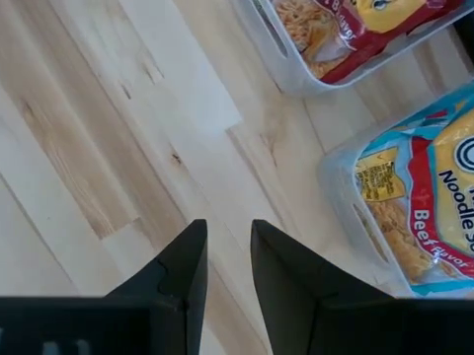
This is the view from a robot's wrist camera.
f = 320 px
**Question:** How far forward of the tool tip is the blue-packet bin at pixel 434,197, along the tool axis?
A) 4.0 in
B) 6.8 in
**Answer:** A

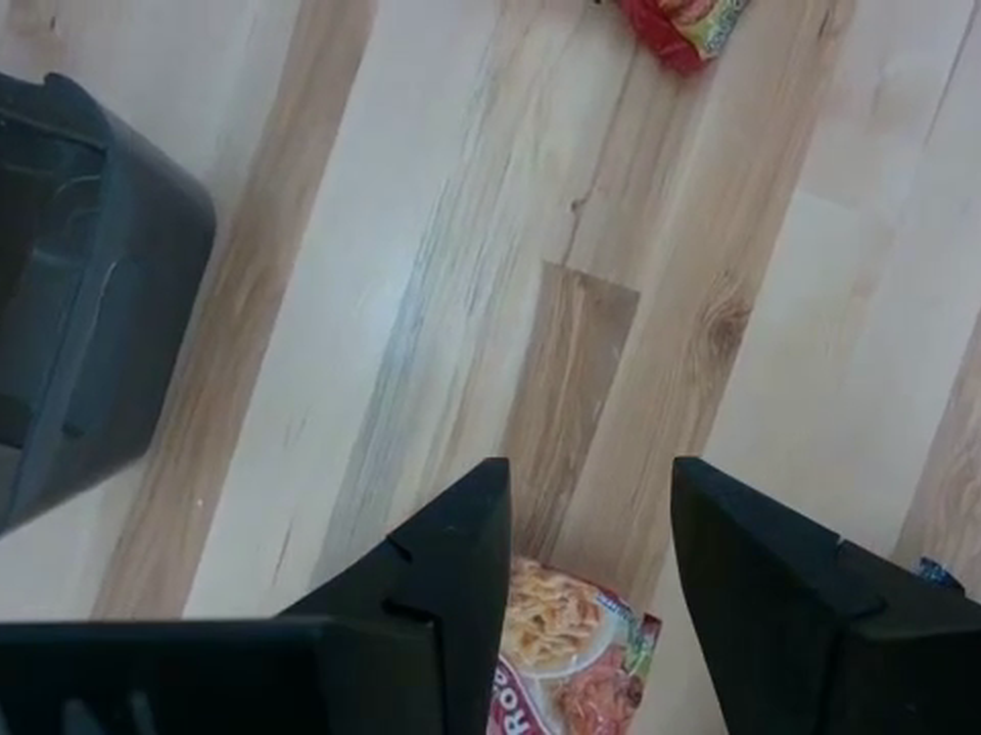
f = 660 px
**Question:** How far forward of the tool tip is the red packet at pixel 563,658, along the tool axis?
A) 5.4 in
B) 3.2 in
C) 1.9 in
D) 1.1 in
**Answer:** B

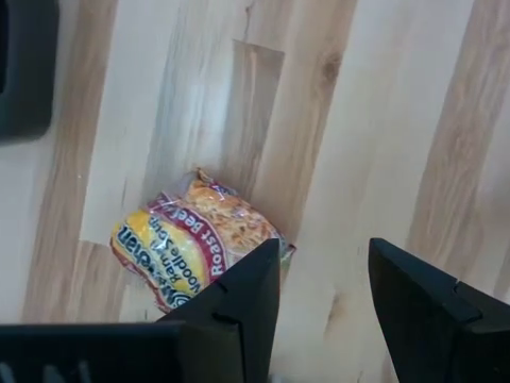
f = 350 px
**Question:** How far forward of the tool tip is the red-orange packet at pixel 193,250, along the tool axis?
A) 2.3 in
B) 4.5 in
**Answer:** B

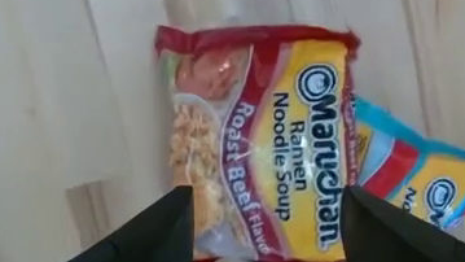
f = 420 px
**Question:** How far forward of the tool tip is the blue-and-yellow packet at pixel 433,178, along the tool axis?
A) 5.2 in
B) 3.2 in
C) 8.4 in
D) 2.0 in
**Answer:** A

